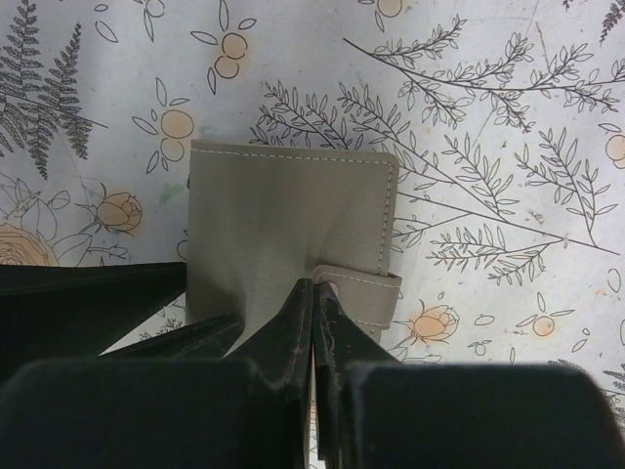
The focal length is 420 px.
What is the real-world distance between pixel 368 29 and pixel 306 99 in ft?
0.108

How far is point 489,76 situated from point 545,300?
9.4cm

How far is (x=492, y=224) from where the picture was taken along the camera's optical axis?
0.167 m

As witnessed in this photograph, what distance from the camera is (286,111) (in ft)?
0.527

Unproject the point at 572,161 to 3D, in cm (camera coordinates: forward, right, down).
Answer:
(16.0, 10.0, -2.8)

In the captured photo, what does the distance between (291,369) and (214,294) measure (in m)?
0.099

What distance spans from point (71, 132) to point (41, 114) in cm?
1.3

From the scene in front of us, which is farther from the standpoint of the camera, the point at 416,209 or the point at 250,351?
the point at 416,209

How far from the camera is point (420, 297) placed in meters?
0.177

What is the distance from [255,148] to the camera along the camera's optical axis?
15.1 centimetres

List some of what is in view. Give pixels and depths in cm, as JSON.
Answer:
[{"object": "card holder", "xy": [289, 215], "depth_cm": 15.4}]

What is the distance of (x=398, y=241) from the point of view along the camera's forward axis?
171 mm

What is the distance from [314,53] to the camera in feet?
0.509

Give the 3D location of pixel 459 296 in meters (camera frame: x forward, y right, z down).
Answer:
(0.176, 0.062, 0.026)

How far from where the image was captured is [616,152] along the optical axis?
0.159 meters

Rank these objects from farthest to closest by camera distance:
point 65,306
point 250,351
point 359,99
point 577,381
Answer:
point 359,99, point 65,306, point 250,351, point 577,381

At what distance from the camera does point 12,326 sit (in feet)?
0.412

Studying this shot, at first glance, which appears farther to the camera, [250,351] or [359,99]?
[359,99]
